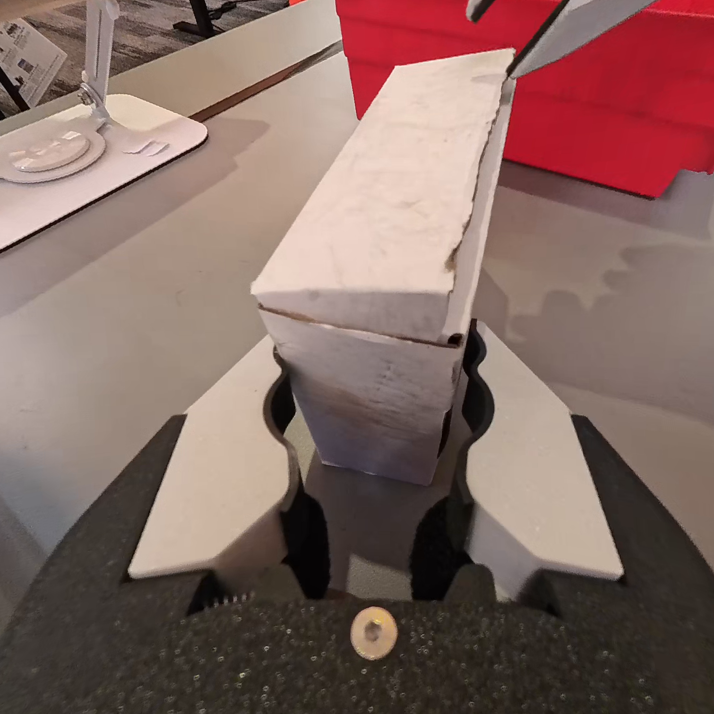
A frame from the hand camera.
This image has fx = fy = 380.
Work out which of the red bin near x=565, y=111 and the surface at x=697, y=372 is closer to the camera.
Answer:
the surface at x=697, y=372
Work out which of the white mailer box near x=398, y=190 and the grey table near x=98, y=357 is closer to the camera.
Answer:
the white mailer box
Work out which of the surface at x=40, y=87 and the surface at x=436, y=29 is closer to the camera.
Answer:
the surface at x=436, y=29
